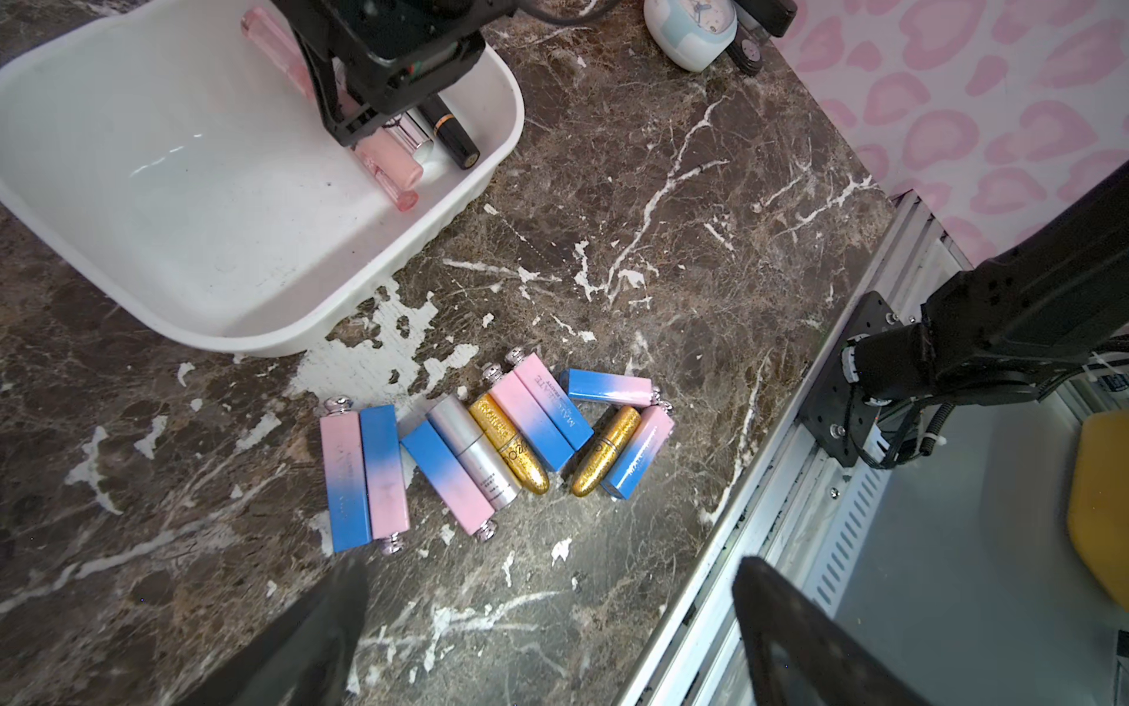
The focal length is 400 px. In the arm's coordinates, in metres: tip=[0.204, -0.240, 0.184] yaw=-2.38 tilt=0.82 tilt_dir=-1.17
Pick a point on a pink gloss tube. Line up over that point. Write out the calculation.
Pink gloss tube: pixel (397, 172)
Going straight down, the gripper lands at: (459, 514)
Offset right in the image ≈ -0.055 m
Offset up in the image ≈ 0.210 m
Image right, in the arm's axes = (cos(yaw), sin(yaw)) = (cos(-2.38), sin(-2.38)) = (-0.724, -0.690)
Image up, in the arm's axes = (-sin(yaw), cos(yaw)) = (0.690, -0.724)
Move = offset right × image right + offset up × image up = -0.055 × (-0.724, -0.690) + 0.210 × (0.690, -0.724) = (0.185, -0.114) m
New position = tip + move = (0.204, -0.240) + (0.185, -0.114) = (0.389, -0.354) m
Length of the move = √(0.185² + (-0.114)²) = 0.217 m
Lined up before moving (within 0.02 m)? 0.217 ≥ 0.02, so no
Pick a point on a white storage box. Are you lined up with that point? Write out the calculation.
White storage box: pixel (178, 175)
Going straight down, the gripper lands at: (459, 514)
Offset right in the image ≈ -0.178 m
Offset up in the image ≈ 0.186 m
Image right, in the arm's axes = (cos(yaw), sin(yaw)) = (cos(-2.38), sin(-2.38)) = (-0.724, -0.690)
Image up, in the arm's axes = (-sin(yaw), cos(yaw)) = (0.690, -0.724)
Move = offset right × image right + offset up × image up = -0.178 × (-0.724, -0.690) + 0.186 × (0.690, -0.724) = (0.257, -0.012) m
New position = tip + move = (0.204, -0.240) + (0.257, -0.012) = (0.461, -0.252) m
Length of the move = √(0.257² + (-0.012)²) = 0.257 m
Lined up (within 0.02 m)? 0.257 ≥ 0.02, so no
